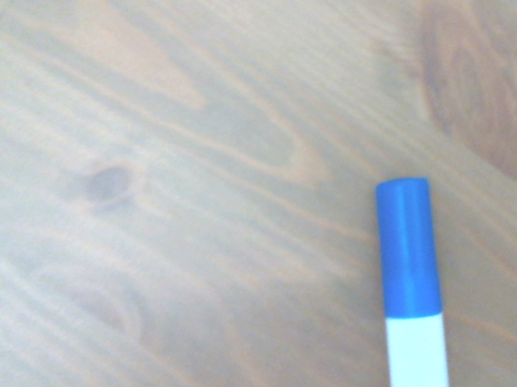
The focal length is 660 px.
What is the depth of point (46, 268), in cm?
17.6
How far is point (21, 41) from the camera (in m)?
0.18
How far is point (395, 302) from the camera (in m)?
0.17
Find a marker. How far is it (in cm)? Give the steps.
Position in the image: (417, 357)
Edge pixels: (385, 309), (441, 304)
Apparent size = sqrt((441 - 385)**2 + (309 - 304)**2) = 56 px
Real size ~ 1.4 cm
Depth = focal length * real size / apparent size = 660 * 1.4 / 56 = 16.5 cm
